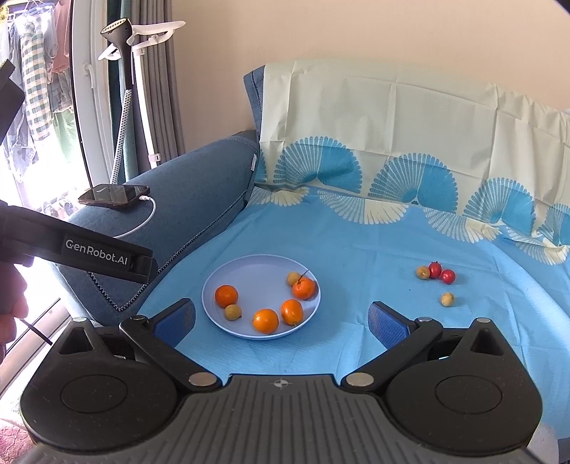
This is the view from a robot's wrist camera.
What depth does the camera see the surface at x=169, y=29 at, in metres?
0.575m.
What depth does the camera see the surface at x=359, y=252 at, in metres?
0.569m.
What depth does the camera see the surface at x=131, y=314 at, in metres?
0.373m.
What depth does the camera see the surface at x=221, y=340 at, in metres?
0.380m.
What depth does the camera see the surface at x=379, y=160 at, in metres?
0.699m.
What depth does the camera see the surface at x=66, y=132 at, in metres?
1.478m.
